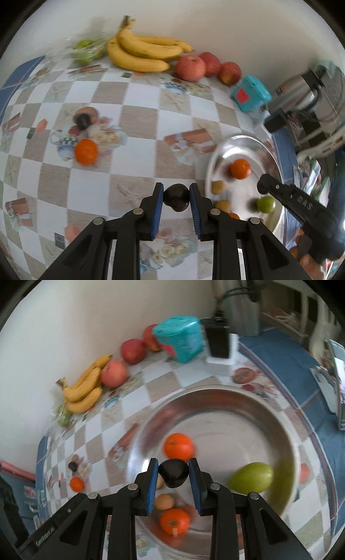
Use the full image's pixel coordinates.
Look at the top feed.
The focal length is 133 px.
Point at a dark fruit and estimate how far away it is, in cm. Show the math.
Location: (176, 197)
Edge pixels: (170, 207), (185, 185)
Apparent span = sqrt((185 - 170)^2 + (207 - 185)^2) = 27 px
Physical span: about 2.6 cm
Distance = focal length * physical span / apparent span = 133 * 2.6 / 27 = 12.8 cm
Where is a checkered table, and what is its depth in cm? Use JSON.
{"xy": [137, 112], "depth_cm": 22.1}
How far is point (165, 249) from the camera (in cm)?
15.6
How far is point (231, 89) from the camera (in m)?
0.36
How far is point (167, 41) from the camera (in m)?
0.25
